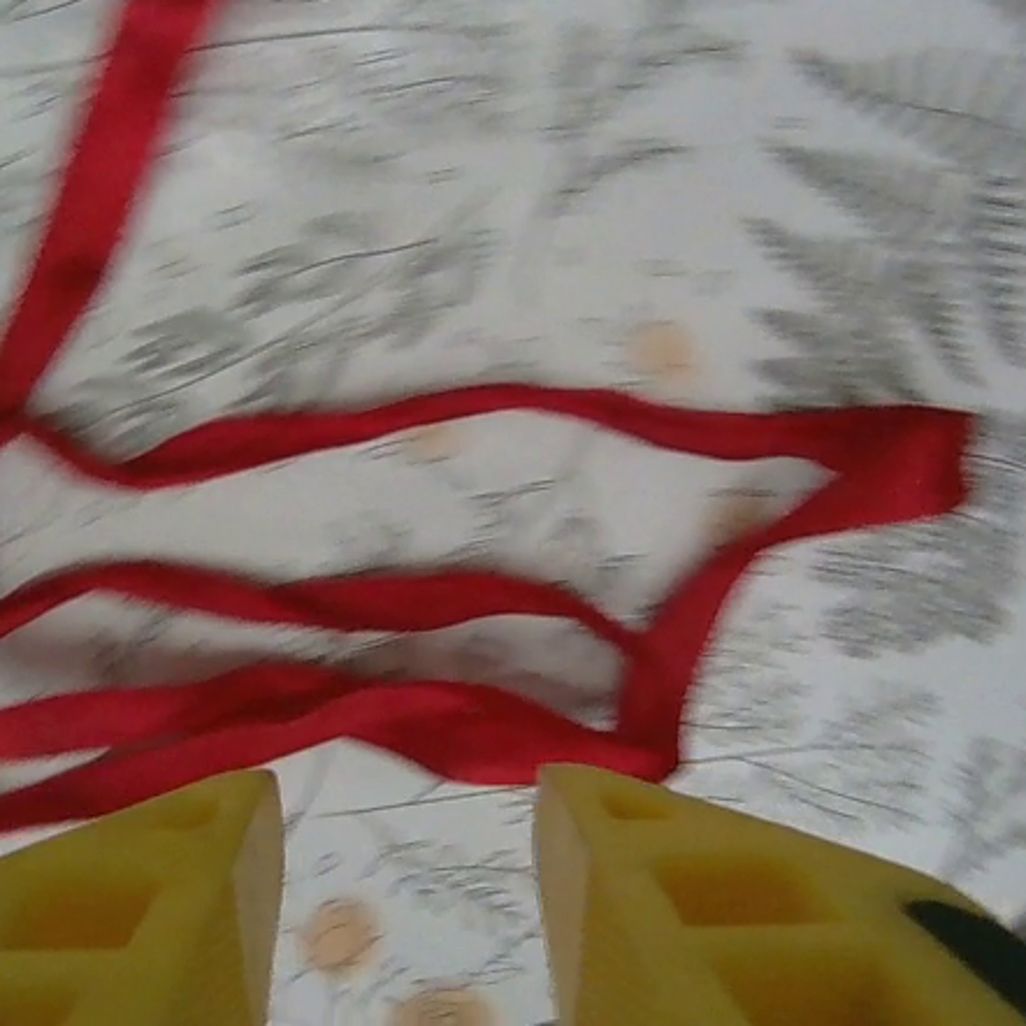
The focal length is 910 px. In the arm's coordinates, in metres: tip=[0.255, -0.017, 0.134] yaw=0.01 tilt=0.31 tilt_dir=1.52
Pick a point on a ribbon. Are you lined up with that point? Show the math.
Ribbon: pixel (347, 720)
Spot straight below the gripper: (391, 553)
Gap right in the picture ≈ -0.011 m
Gap up in the picture ≈ -0.039 m
Picture right, in the arm's axes = (cos(yaw), sin(yaw)) = (cos(0.01), sin(0.01)) = (1.000, 0.010)
Picture up, in the arm's axes = (-sin(yaw), cos(yaw)) = (-0.010, 1.000)
Move = gap right × picture right + gap up × picture up = -0.011 × (1.000, 0.010) + (-0.039) × (-0.010, 1.000) = (-0.011, -0.039) m
New position = tip + move = (0.255, -0.017) + (-0.011, -0.039) = (0.244, -0.056) m
Distance to move = √((-0.011)² + (-0.039)²) = 0.041 m
Lined up (within 0.02 m)? 0.041 ≥ 0.02, so no
